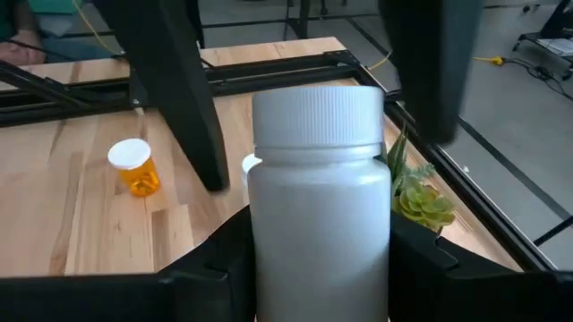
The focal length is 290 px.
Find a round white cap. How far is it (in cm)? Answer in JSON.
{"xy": [317, 116], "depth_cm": 6.0}
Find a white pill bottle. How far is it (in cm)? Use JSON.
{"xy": [319, 182], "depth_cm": 6.0}
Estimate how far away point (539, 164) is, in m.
1.72
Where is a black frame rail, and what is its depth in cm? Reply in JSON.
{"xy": [237, 79], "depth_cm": 55.6}
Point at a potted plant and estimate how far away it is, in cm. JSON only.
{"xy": [418, 201], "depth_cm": 30.6}
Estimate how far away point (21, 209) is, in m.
0.35
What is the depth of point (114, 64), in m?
0.57
